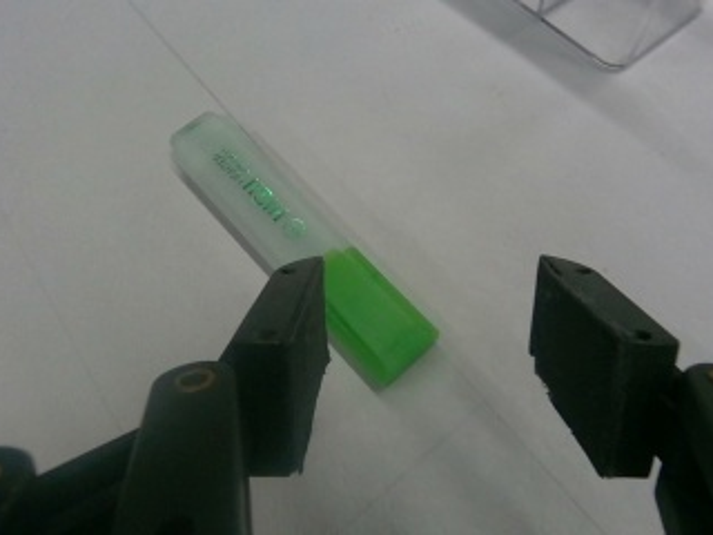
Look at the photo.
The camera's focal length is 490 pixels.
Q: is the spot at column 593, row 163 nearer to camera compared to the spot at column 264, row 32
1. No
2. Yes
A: 2. Yes
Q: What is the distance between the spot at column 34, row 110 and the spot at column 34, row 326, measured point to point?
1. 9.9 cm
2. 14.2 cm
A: 1. 9.9 cm
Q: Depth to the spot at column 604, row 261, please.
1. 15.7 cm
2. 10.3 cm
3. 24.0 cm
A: 1. 15.7 cm
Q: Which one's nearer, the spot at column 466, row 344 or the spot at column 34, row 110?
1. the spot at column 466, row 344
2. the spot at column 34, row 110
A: 1. the spot at column 466, row 344
